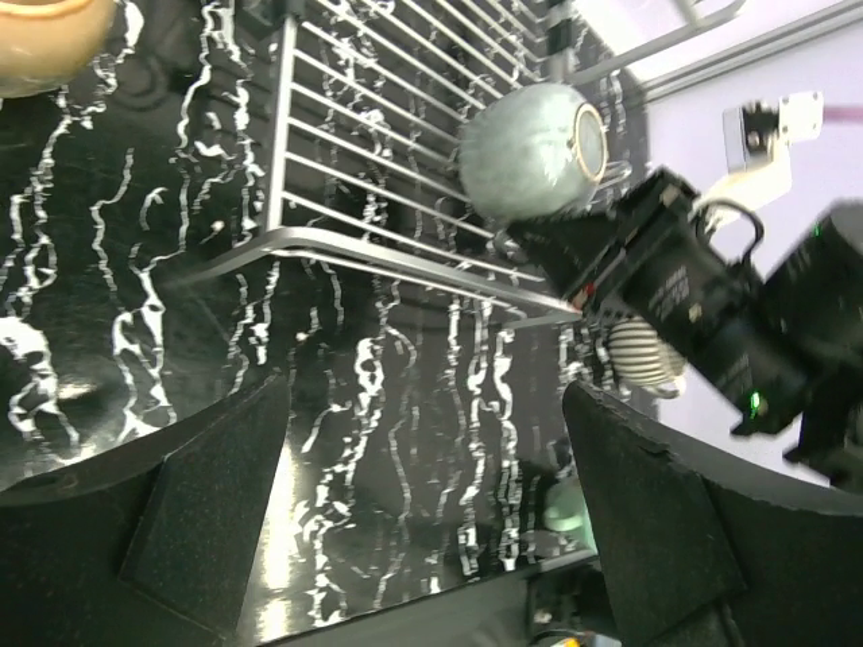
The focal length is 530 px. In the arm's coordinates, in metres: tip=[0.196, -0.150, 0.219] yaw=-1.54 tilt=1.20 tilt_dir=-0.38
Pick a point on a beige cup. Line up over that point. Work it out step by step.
Beige cup: at (49, 37)
Spot straight below the gripper: (158, 401)
Offset right in the image ≈ -0.080 m
Offset up in the image ≈ 0.141 m
Image right, in the arm's axes = (cos(yaw), sin(yaw)) = (cos(-1.54), sin(-1.54)) = (0.031, -1.000)
Image up, in the arm's axes = (-sin(yaw), cos(yaw)) = (1.000, 0.031)
Move = offset right × image right + offset up × image up = -0.080 × (0.031, -1.000) + 0.141 × (1.000, 0.031) = (0.139, 0.084) m
Goal = tip + move = (0.196, -0.150) + (0.139, 0.084) = (0.335, -0.066) m
Length of the move = √(0.139² + 0.084²) = 0.162 m
Lined up to begin with (within 0.02 m)? 0.162 ≥ 0.02, so no
